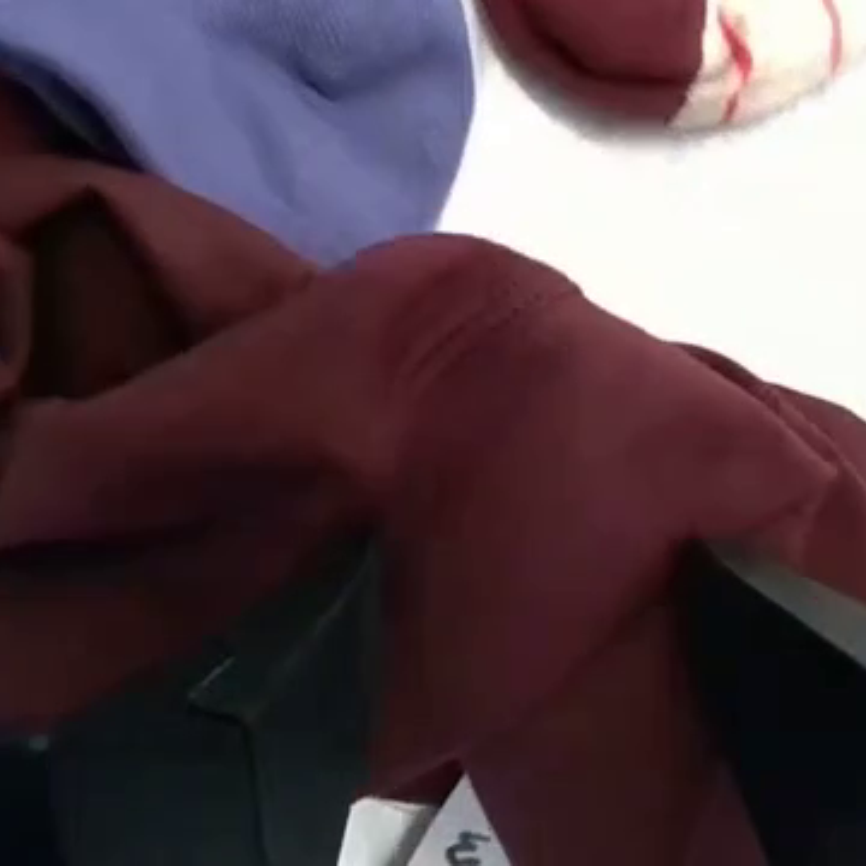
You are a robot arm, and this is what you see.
Operator: In the left-right direction, how far is the handwritten white tag at (463, 826) from the fingers?
Robot: 0.012 m left
Operator: Operator question: is the maroon garment at (63, 410) to the gripper's left in this view?
Robot: yes
Operator: What distance along the pointing axis separates the jaws from the handwritten white tag at (463, 826)?
Robot: 0.007 m
